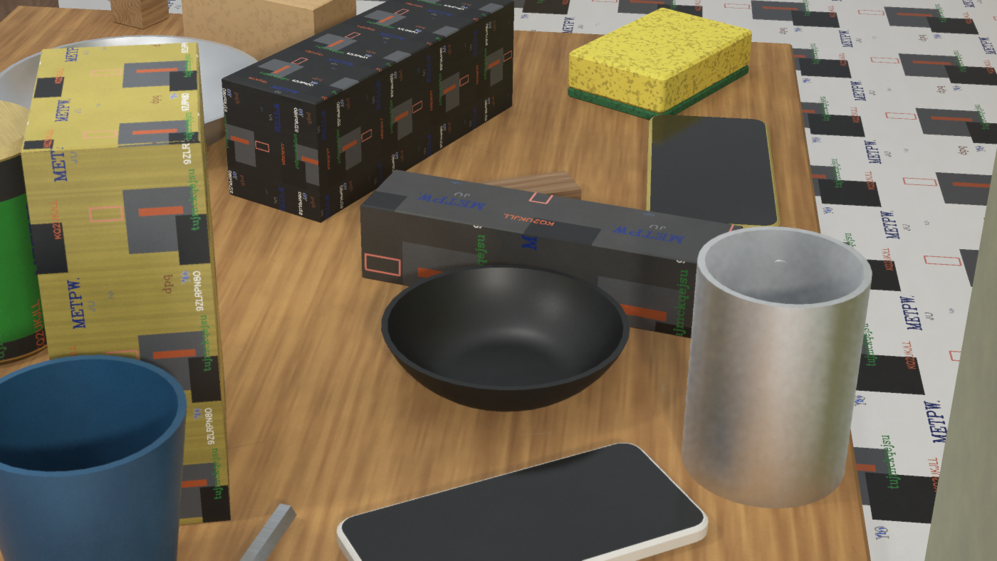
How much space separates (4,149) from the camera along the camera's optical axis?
73.4cm

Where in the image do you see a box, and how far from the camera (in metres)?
[538, 235], 0.813 metres

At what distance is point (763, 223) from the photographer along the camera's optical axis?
35.64 inches

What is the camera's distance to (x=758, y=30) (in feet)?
10.015

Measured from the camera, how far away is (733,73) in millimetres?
1108

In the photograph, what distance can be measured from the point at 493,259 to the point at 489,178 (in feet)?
0.499

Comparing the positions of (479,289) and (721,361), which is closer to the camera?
(721,361)

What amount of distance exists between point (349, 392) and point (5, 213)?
0.579 ft

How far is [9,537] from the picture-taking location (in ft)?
1.881

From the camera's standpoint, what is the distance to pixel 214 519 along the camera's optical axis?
26.50 inches

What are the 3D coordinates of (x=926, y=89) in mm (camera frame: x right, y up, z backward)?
(735, 328, -2809)

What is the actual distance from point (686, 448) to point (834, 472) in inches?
2.50

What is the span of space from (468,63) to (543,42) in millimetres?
179

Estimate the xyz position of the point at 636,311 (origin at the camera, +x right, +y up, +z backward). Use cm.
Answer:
(6.8, -1.5, -81.3)

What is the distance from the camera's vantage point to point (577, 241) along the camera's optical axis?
807 mm

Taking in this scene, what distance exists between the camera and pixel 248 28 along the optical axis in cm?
107.8

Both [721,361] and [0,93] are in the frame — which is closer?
[721,361]

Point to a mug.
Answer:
(773, 364)

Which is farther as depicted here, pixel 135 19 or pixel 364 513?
pixel 135 19
